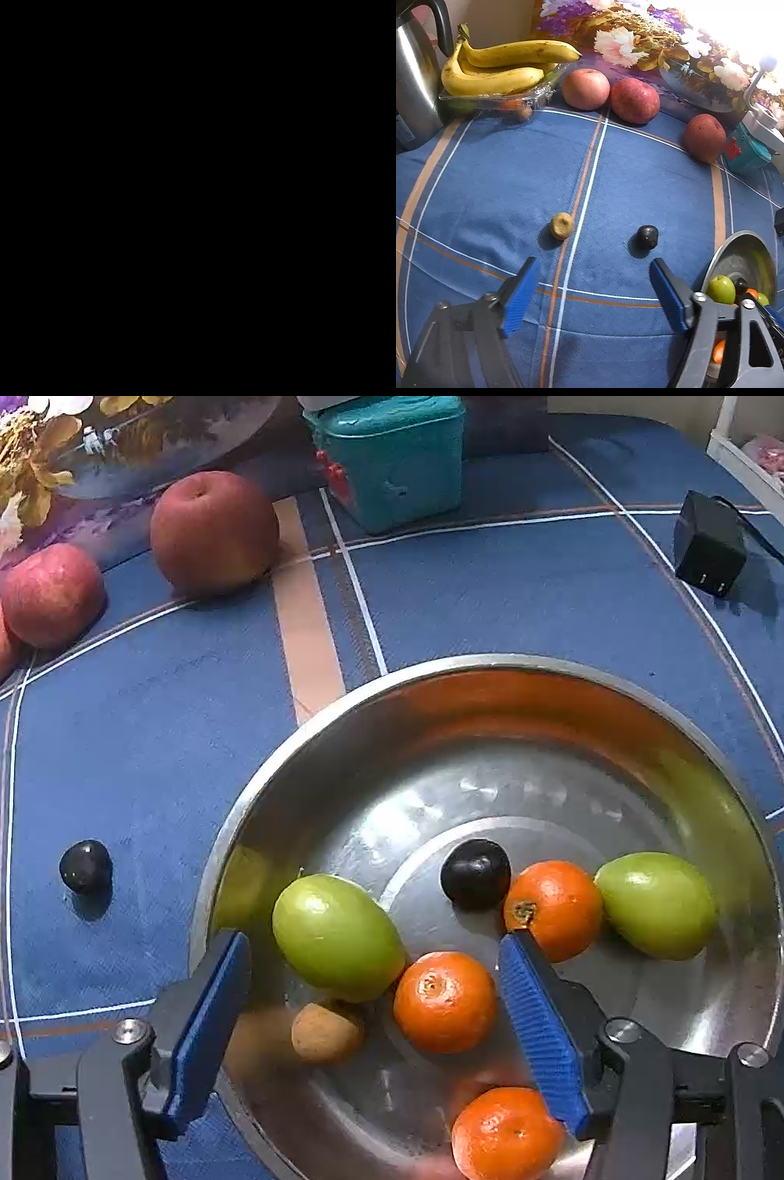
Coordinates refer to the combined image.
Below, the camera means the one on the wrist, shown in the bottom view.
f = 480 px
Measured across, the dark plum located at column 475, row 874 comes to twenty-seven millimetres.
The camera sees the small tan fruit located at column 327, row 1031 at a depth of one hundred sixty-one millimetres.
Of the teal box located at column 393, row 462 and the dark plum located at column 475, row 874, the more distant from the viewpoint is the teal box.
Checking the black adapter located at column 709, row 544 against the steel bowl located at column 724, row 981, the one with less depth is the steel bowl.
